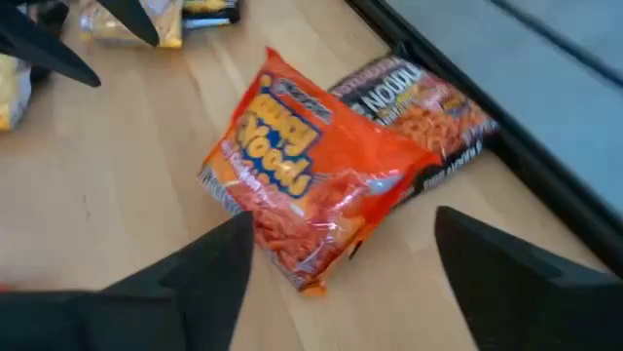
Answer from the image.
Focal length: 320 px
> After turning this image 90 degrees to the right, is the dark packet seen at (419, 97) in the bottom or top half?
Bottom
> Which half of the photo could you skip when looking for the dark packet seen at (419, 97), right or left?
Left
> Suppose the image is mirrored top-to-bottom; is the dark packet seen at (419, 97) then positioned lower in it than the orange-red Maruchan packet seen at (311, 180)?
Yes
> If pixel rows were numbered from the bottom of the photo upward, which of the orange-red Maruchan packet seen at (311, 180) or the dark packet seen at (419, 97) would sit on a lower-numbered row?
The orange-red Maruchan packet
